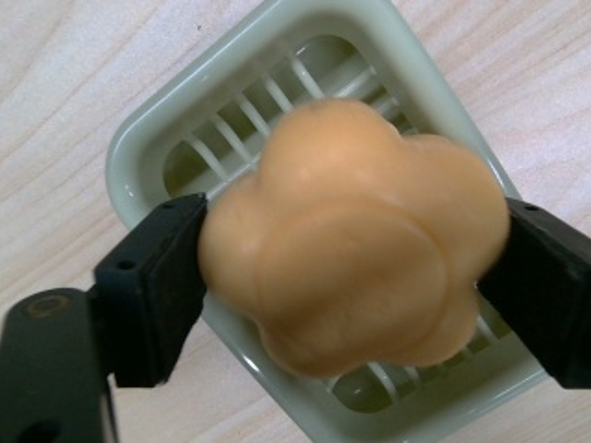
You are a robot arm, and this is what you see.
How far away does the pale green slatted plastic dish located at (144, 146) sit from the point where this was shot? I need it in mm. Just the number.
103
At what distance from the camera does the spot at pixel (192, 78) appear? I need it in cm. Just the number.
9.6
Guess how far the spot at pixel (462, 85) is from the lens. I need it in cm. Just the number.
11.9
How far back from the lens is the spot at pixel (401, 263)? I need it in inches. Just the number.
2.7
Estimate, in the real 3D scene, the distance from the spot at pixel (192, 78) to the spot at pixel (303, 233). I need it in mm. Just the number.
51
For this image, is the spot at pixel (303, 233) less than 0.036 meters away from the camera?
no
